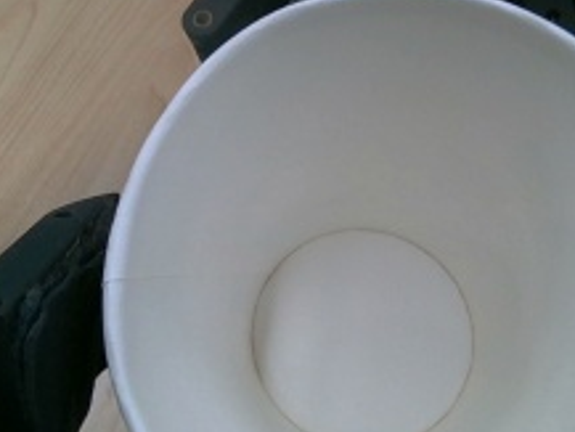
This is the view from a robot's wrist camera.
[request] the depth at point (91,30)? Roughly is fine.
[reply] 14 inches
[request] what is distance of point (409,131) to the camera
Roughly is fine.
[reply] 3 inches
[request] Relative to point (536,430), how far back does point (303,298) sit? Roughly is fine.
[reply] 1 inch
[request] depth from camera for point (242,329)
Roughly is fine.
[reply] 4 inches
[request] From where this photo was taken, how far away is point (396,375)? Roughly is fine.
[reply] 4 inches
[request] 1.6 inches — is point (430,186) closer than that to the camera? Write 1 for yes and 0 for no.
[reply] 0
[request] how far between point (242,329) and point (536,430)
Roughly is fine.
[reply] 2 inches
